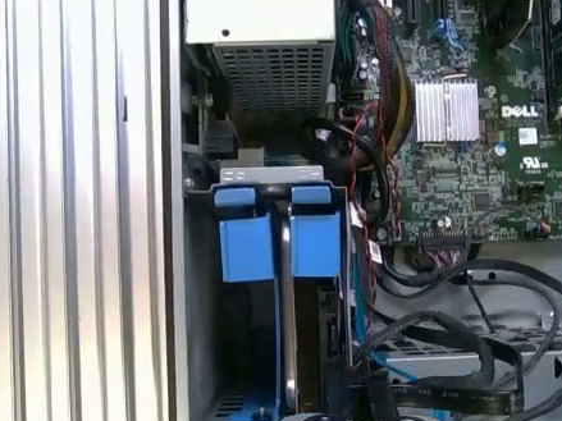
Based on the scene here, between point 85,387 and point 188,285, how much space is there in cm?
20.7

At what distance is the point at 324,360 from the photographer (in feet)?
0.704

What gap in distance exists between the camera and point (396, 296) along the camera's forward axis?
0.350 metres

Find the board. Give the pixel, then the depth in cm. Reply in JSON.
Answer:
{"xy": [520, 170], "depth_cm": 35.1}

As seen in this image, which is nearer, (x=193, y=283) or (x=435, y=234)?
(x=193, y=283)

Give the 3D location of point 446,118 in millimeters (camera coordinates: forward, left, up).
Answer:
(349, -115, 64)

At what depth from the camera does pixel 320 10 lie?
21.5 centimetres

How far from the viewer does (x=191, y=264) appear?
0.713 feet

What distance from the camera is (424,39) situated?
359 mm

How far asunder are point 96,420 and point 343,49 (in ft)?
1.017

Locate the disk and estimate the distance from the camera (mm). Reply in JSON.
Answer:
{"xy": [287, 311], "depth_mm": 219}

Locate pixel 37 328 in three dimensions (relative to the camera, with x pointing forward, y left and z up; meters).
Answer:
(0.370, 0.175, -0.085)

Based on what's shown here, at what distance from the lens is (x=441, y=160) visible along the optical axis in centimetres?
35.2

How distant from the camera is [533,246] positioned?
0.356 meters

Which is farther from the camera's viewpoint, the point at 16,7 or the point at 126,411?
the point at 16,7

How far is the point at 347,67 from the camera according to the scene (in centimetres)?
34.3

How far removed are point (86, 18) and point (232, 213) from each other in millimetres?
259

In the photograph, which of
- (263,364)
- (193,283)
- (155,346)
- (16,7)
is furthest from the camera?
(16,7)

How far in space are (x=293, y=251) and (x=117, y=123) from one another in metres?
0.227
